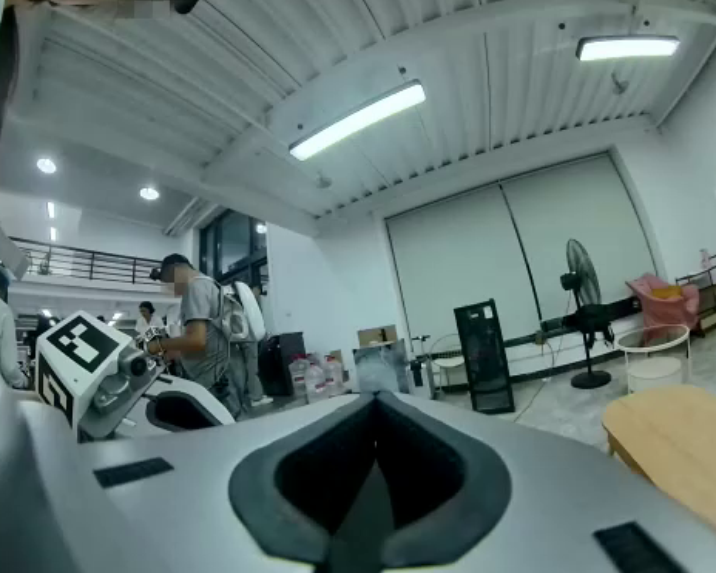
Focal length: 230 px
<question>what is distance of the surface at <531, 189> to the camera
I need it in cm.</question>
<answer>251.2 centimeters</answer>
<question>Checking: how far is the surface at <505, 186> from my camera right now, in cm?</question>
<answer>268.9 centimeters</answer>
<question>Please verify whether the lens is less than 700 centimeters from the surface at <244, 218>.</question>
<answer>yes</answer>
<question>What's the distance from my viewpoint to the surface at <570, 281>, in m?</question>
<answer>1.734 meters</answer>
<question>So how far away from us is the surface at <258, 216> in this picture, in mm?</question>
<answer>2985 millimeters</answer>
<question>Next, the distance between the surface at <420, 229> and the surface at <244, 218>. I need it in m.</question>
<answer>4.515 meters</answer>
